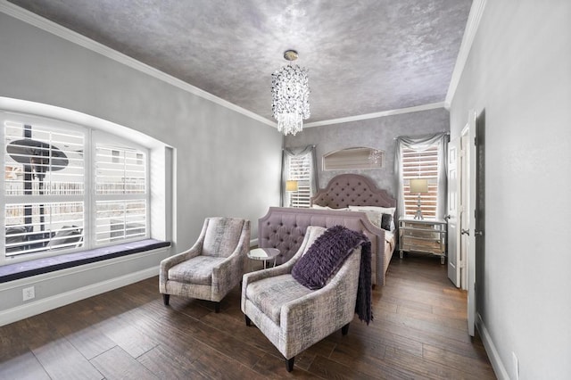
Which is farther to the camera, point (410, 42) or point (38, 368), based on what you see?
point (410, 42)

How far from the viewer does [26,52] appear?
2283mm

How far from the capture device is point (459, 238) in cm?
296

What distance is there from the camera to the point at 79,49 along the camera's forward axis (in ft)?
8.64

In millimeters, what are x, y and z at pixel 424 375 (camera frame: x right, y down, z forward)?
(974, 1305, 1641)

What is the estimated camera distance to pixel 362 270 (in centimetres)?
208

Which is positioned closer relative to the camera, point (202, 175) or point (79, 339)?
point (79, 339)

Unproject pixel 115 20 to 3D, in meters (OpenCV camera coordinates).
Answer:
(-1.70, -1.69, 2.34)

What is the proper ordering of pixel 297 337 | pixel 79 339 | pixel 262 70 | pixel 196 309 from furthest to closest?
pixel 262 70, pixel 196 309, pixel 79 339, pixel 297 337

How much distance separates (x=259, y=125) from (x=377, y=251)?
3.75m

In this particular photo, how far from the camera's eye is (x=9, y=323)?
222 centimetres

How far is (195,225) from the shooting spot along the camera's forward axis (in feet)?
13.1

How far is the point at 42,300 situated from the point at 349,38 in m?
4.30

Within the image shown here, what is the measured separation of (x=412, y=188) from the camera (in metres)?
4.23

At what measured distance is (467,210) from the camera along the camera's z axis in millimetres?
2773

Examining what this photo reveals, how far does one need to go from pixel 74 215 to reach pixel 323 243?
3090mm

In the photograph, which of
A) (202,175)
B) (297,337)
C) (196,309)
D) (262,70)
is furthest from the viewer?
(202,175)

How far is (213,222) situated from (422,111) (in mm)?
4438

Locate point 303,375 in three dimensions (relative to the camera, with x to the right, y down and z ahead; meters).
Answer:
(0.13, 1.30, 1.65)

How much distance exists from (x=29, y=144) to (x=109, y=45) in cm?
144

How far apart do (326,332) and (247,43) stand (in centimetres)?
301

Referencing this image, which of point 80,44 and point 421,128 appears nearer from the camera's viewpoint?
point 80,44

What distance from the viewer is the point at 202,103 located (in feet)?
13.4
